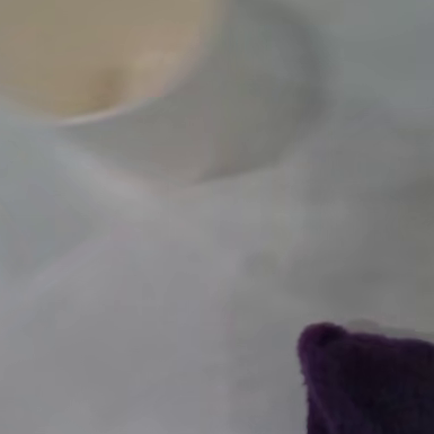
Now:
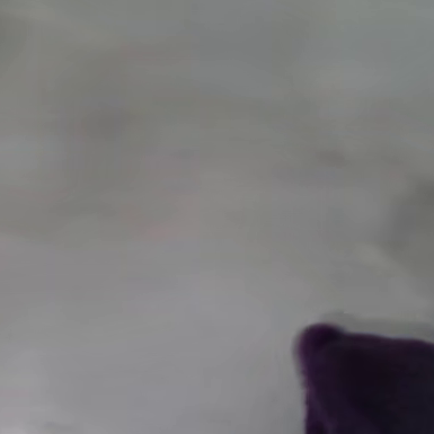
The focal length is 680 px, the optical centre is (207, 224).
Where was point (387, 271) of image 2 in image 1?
out of view
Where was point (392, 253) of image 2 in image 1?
out of view
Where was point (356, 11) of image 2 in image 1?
out of view
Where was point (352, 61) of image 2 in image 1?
out of view
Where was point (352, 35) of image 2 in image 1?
out of view
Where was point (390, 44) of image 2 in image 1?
out of view
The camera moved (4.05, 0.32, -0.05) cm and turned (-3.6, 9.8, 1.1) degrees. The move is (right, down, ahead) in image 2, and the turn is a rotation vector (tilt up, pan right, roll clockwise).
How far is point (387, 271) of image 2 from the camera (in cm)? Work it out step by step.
Same point in image 1: out of view, so can't triangulate
Estimated depth: about 22.6 cm
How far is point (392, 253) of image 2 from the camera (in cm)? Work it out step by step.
Same point in image 1: out of view, so can't triangulate
Estimated depth: about 22.4 cm
